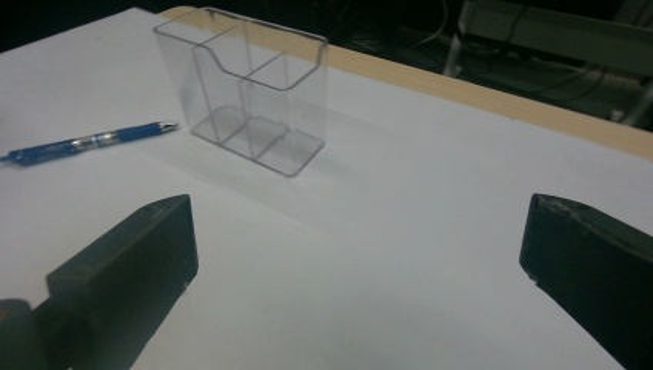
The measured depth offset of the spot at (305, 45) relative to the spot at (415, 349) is 6 cm.
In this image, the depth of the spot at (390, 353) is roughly 19 cm.
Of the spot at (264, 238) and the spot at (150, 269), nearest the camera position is the spot at (150, 269).
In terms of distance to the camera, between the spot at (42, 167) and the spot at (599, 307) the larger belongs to the spot at (42, 167).
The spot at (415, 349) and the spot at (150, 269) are 17 cm apart.
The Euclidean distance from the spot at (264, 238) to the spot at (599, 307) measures 21 cm.
